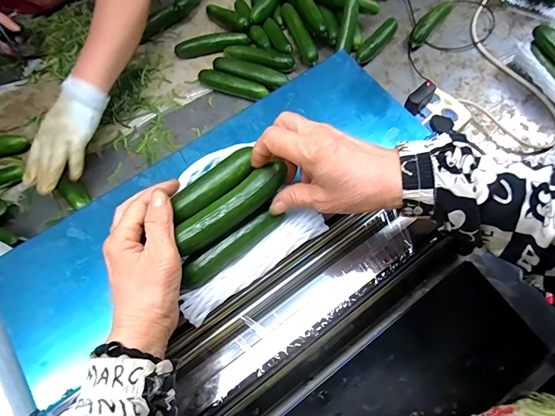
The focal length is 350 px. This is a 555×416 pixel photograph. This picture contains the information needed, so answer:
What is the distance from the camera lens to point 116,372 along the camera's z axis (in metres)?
0.248

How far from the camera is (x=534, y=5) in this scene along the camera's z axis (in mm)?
704

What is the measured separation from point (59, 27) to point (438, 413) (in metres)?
0.951

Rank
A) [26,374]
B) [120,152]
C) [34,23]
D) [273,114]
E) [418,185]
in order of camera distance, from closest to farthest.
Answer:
[418,185] → [26,374] → [273,114] → [120,152] → [34,23]

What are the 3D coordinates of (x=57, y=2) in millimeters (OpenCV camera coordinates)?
(-456, -426, 769)

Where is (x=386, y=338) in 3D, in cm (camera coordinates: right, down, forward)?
(11.9, 14.2, 37.4)

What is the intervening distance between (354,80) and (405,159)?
217 millimetres

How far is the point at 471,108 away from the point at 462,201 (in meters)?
0.459

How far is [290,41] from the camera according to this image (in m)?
0.708

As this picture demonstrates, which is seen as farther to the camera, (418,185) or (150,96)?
(150,96)

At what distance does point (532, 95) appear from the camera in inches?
24.73

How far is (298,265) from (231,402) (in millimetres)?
146

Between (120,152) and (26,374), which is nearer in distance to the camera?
(26,374)

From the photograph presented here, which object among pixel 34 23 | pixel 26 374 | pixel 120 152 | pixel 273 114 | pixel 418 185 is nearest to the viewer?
pixel 418 185

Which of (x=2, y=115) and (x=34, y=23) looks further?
(x=34, y=23)

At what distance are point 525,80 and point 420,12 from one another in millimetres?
256

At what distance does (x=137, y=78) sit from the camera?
0.694 meters

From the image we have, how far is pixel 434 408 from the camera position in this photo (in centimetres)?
34.8

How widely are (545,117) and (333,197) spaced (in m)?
0.561

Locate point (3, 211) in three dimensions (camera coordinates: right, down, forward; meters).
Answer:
(-0.439, 0.007, 0.592)

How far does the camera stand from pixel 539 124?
611 mm

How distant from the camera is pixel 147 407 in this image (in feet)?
0.824

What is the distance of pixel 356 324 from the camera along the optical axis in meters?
0.382
